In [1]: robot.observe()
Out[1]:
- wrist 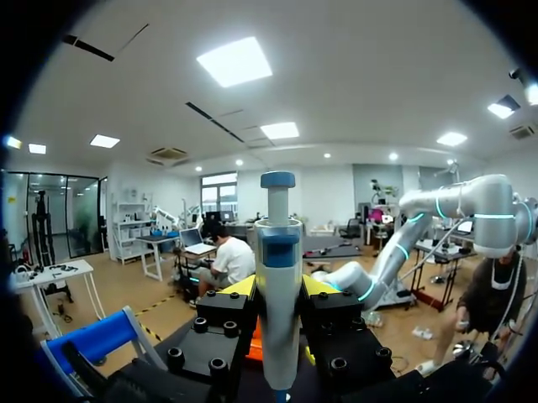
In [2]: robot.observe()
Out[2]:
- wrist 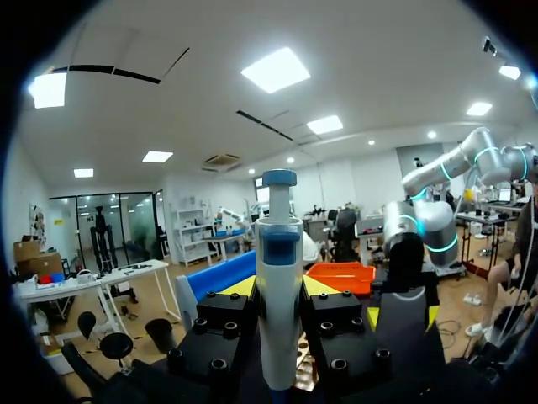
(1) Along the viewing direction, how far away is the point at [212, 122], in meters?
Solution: roughly 2.48 m
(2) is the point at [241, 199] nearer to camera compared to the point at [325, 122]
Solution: no
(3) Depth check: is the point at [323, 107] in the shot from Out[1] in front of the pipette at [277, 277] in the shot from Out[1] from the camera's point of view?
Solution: no
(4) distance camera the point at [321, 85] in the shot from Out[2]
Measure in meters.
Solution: roughly 1.88 m
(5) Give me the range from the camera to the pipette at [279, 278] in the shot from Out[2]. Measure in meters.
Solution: roughly 0.09 m
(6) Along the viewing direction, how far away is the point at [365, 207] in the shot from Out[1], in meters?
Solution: roughly 4.77 m
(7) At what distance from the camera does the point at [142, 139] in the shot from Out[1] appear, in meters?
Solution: roughly 2.48 m
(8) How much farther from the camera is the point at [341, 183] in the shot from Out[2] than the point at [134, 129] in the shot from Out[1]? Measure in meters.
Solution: 3.09 m
